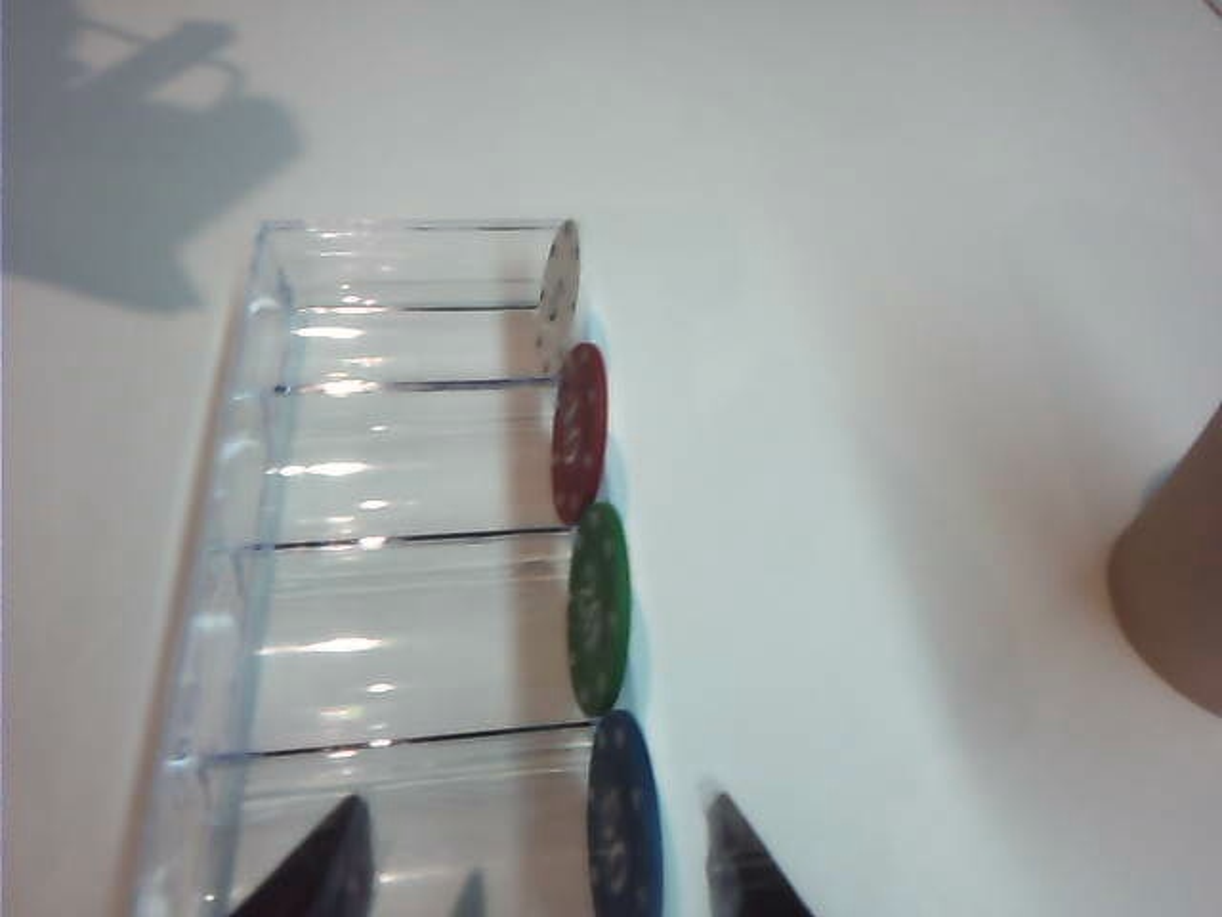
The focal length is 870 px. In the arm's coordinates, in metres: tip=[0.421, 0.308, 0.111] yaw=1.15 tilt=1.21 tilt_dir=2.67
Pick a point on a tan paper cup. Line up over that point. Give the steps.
Tan paper cup: pixel (1169, 595)
Where the gripper would land: (514, 910)
Gap right in the picture ~ 0.125 m
Gap up in the picture ~ 0.059 m
Picture right, in the arm's axes = (cos(yaw), sin(yaw)) = (cos(1.15), sin(1.15)) = (0.408, 0.913)
Picture up, in the arm's axes = (-sin(yaw), cos(yaw)) = (-0.913, 0.408)
Move = gap right * picture right + gap up * picture up = 0.125 * (0.408, 0.913) + 0.059 * (-0.913, 0.408) = (-0.003, 0.138) m
Goal = tip + move = (0.421, 0.308) + (-0.003, 0.138) = (0.418, 0.446) m
Length of the move = sqrt((-0.003)**2 + 0.138**2) = 0.138 m
Lined up before moving (within 0.02 m)? 0.138 >= 0.02, so no
